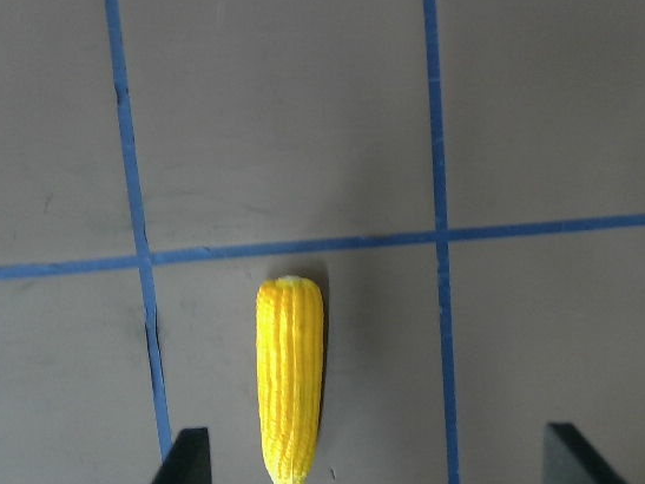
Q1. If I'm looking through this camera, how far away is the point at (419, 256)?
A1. Depth: 0.442 meters.

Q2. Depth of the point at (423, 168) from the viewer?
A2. Roughly 0.432 meters.

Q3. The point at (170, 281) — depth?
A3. Close to 0.446 meters.

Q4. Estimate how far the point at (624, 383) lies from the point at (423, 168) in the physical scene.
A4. Roughly 0.250 meters.

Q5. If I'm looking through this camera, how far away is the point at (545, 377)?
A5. It's about 0.456 meters away.

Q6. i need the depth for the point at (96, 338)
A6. Maybe 0.452 meters.

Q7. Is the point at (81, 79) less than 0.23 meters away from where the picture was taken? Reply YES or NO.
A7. NO

